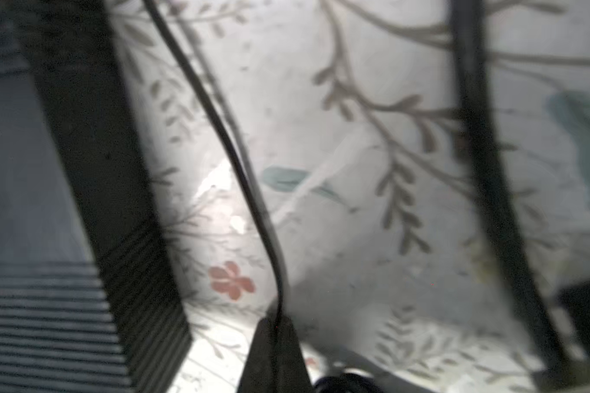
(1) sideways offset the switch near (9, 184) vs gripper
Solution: Something like 5.7 cm left.
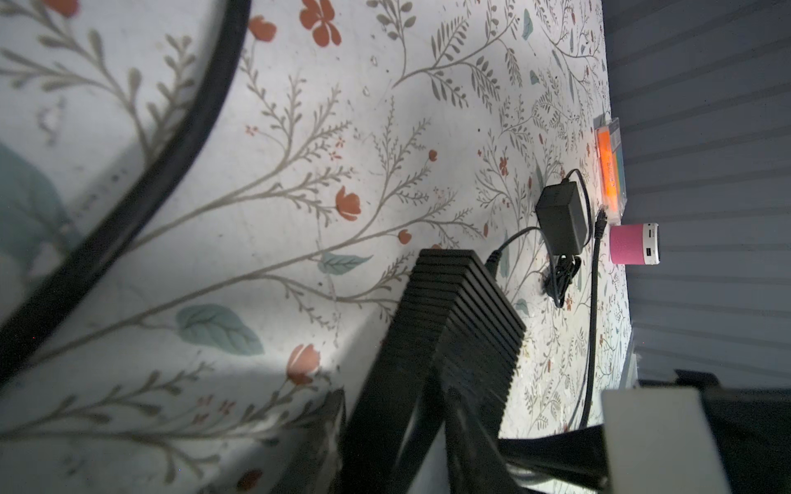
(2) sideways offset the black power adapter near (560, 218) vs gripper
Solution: Something like 13.7 cm right.
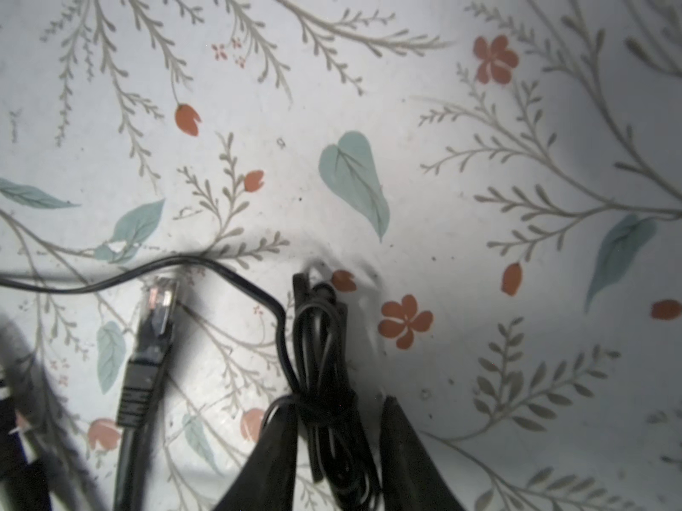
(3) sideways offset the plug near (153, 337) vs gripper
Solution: Something like 6.1 cm left.
